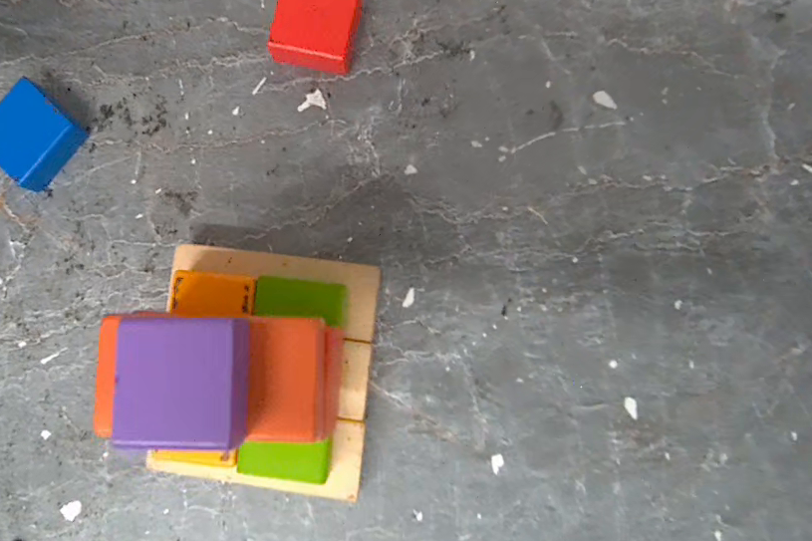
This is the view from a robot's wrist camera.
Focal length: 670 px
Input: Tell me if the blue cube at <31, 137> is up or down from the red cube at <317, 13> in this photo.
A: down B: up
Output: A
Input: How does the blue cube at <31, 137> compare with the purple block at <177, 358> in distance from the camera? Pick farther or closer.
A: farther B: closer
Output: A
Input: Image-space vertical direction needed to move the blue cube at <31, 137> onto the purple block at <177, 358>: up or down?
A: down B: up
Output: A
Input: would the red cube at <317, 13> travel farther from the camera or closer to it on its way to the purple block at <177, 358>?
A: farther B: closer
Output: B
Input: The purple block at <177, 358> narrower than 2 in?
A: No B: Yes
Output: B
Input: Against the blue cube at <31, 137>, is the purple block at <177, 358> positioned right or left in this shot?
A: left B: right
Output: B
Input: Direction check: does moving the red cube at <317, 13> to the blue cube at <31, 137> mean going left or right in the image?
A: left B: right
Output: A
